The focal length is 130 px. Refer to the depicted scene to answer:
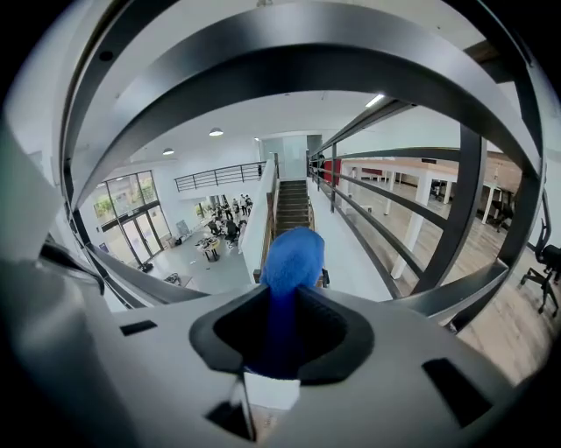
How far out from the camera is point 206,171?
6.186 meters

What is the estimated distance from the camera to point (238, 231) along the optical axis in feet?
21.976

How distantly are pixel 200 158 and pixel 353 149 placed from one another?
7546 millimetres

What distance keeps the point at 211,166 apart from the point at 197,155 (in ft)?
3.641

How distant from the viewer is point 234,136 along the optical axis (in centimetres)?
549.8

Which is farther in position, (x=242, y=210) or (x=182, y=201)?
(x=242, y=210)

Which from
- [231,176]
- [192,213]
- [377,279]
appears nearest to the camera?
[377,279]

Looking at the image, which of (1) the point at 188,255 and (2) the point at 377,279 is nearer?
(2) the point at 377,279

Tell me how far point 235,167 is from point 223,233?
3659 mm

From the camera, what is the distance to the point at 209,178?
21.050 ft

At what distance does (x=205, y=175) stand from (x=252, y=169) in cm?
273.1

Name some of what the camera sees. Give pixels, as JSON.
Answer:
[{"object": "dark railing bars", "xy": [460, 201]}, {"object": "blue cloth", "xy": [291, 258]}]

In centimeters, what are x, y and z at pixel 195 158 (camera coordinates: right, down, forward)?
(-477.4, -335.8, 610.9)

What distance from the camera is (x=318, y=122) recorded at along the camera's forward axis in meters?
4.674

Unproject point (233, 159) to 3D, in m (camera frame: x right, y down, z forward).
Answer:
(-2.412, -3.001, 6.025)

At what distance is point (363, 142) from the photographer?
460.8cm

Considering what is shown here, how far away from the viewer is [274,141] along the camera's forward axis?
22.352ft

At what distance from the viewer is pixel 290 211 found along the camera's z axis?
494.2cm
